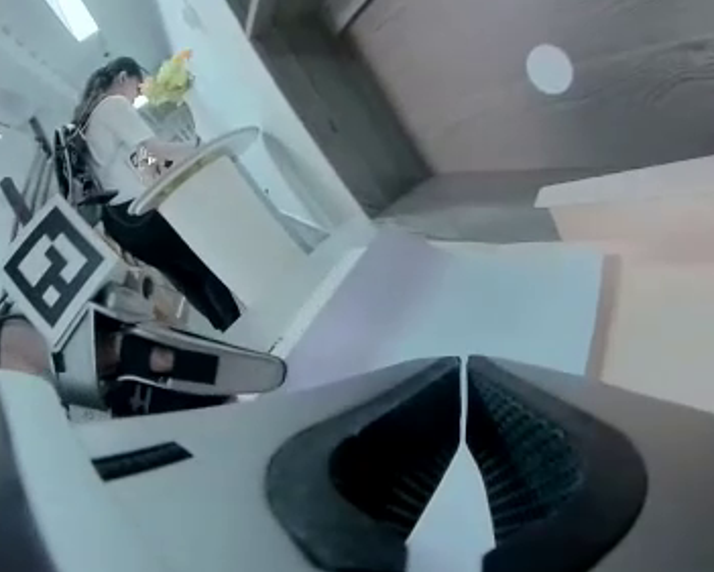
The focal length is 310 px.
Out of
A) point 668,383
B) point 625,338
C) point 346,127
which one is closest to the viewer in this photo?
point 668,383

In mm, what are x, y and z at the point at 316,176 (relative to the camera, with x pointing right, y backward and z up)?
(-168, -1148, 404)

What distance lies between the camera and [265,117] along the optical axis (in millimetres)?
1161

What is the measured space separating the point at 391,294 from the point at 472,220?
0.420 feet

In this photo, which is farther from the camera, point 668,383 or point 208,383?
point 208,383

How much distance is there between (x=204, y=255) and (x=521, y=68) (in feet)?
3.513

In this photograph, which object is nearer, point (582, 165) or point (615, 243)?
point (615, 243)

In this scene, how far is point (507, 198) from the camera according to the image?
0.971 feet

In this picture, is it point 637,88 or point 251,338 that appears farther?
point 251,338

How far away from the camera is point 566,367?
14.7cm

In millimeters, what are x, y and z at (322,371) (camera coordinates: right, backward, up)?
(-27, -247, -64)

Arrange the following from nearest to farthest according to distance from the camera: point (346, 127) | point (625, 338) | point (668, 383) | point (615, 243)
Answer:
point (668, 383)
point (625, 338)
point (615, 243)
point (346, 127)

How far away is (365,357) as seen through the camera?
255mm

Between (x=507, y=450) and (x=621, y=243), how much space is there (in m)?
0.175

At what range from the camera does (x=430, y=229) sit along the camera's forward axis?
1.183 feet

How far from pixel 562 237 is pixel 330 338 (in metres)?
0.198

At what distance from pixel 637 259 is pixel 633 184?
0.055m

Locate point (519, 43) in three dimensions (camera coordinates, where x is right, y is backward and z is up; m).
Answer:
(0.136, -0.194, 0.219)

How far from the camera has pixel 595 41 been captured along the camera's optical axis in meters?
0.139

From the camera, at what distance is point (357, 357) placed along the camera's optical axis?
0.832 feet

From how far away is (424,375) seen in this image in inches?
3.99

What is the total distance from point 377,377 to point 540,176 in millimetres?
303

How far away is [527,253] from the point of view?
22.2cm
